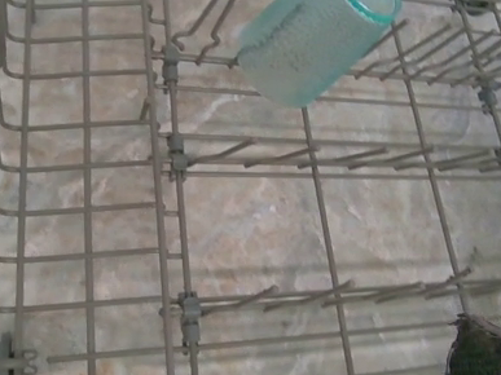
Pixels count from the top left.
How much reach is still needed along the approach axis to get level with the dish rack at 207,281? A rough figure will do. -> About 220 mm
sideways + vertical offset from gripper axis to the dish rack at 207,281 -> 2 mm to the right, 165 mm down
